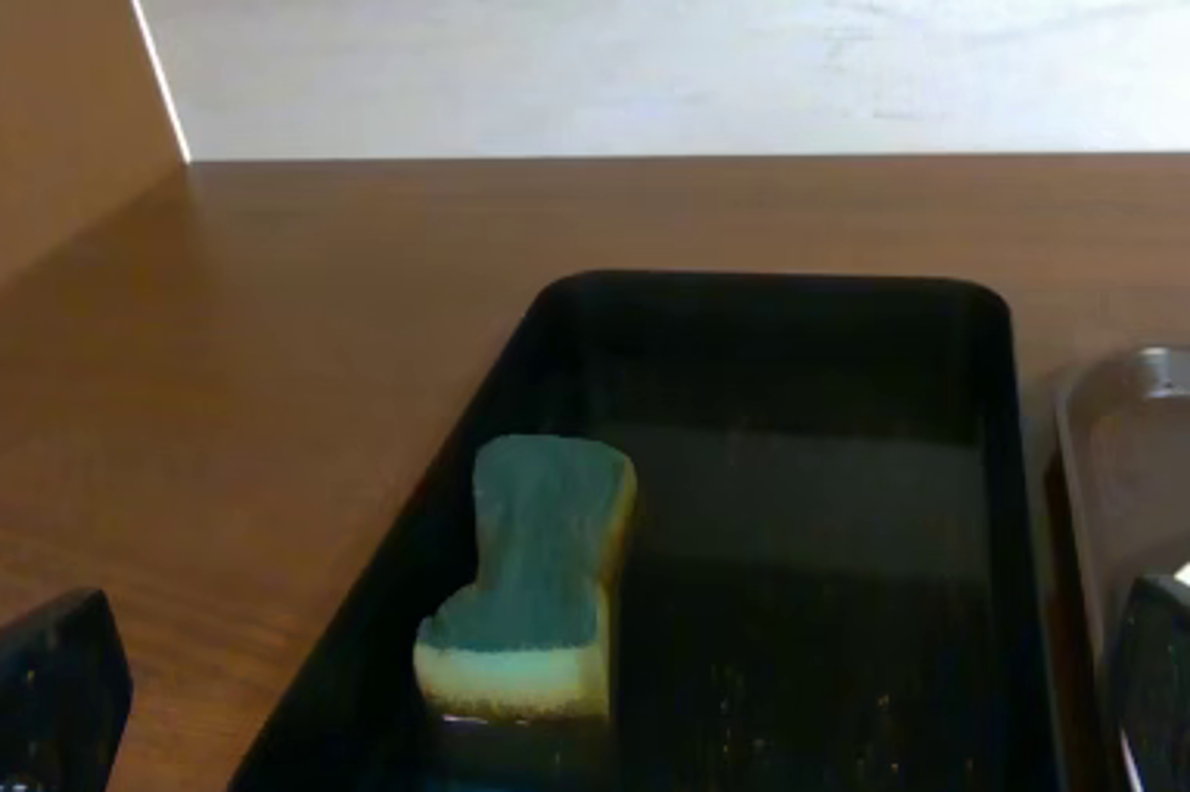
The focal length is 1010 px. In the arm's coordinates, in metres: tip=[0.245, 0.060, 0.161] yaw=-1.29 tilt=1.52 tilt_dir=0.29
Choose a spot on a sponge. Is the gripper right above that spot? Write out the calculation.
Sponge: pixel (511, 656)
Spot straight below the gripper: below the image
Gap right in the image ≈ -0.048 m
Gap up in the image ≈ 0.125 m
Image right, in the arm's axes = (cos(yaw), sin(yaw)) = (cos(-1.29), sin(-1.29)) = (0.277, -0.961)
Image up, in the arm's axes = (-sin(yaw), cos(yaw)) = (0.961, 0.277)
Move = gap right * image right + gap up * image up = -0.048 * (0.277, -0.961) + 0.125 * (0.961, 0.277) = (0.107, 0.081) m
Target = tip + move = (0.245, 0.060) + (0.107, 0.081) = (0.352, 0.141) m
Distance to move = sqrt(0.107^2 + 0.081^2) = 0.134 m
Lined up (within 0.02 m)? 0.134 >= 0.02, so no
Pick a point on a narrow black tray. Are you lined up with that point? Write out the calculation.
Narrow black tray: pixel (834, 694)
Spot straight below the gripper: below the image
Gap right in the image ≈ 0.040 m
Gap up in the image ≈ 0.128 m
Image right, in the arm's axes = (cos(yaw), sin(yaw)) = (cos(-1.29), sin(-1.29)) = (0.277, -0.961)
Image up, in the arm's axes = (-sin(yaw), cos(yaw)) = (0.961, 0.277)
Move = gap right * image right + gap up * image up = 0.040 * (0.277, -0.961) + 0.128 * (0.961, 0.277) = (0.134, -0.003) m
Target = tip + move = (0.245, 0.060) + (0.134, -0.003) = (0.379, 0.057) m
Distance to move = sqrt(0.134^2 + (-0.003)^2) = 0.134 m
Lined up (within 0.02 m)? 0.134 >= 0.02, so no
